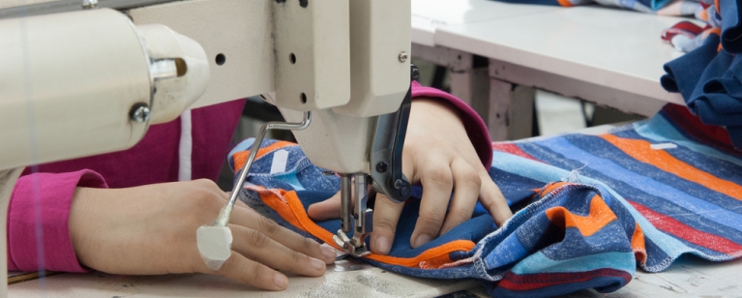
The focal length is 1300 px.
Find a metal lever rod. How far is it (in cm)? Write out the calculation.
Location: (252, 159)
Edge pixels: (212, 224), (307, 111)
Size in pixels = sqrt((307 - 212)^2 + (224 - 111)^2) = 148 px
Real size: about 9.0 cm
Distance from the camera = focal length * real size / size in pixels = 1300 * 9.0 / 148 = 79.1 cm
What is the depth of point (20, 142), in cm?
69.9
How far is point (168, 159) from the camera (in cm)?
122.1
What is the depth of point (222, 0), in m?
0.834
